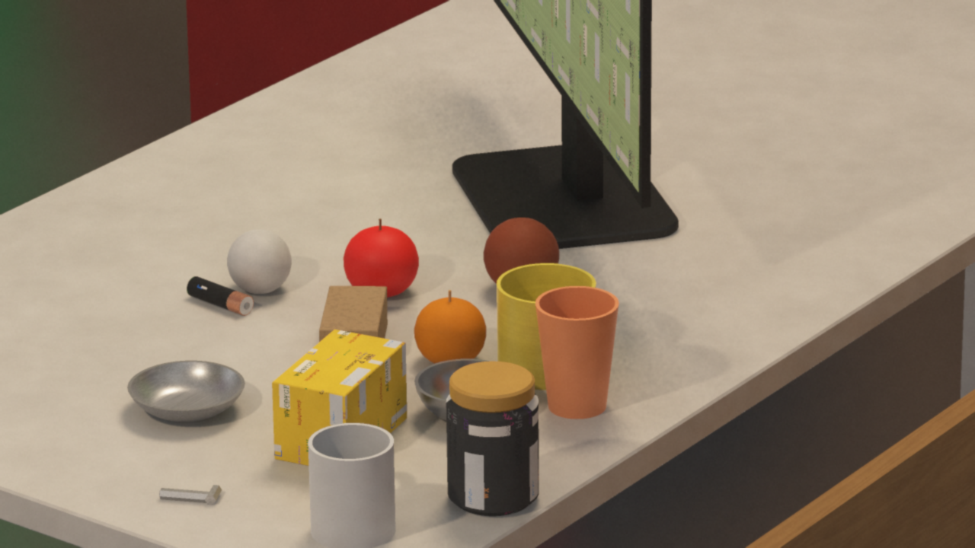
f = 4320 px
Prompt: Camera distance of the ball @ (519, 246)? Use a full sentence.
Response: The camera sees the ball @ (519, 246) at a depth of 3.75 m.

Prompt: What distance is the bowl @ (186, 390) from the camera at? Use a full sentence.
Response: From the lens, the bowl @ (186, 390) is about 3.60 m away.

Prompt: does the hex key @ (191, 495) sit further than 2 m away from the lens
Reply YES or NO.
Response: YES

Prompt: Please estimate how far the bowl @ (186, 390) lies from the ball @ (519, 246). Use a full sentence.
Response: Measured point to point, the bowl @ (186, 390) and the ball @ (519, 246) are 0.34 m apart.

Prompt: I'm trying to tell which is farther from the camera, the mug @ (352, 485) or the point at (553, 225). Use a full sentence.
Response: Of the mug @ (352, 485) and the point at (553, 225), the camera is farther from the point at (553, 225).

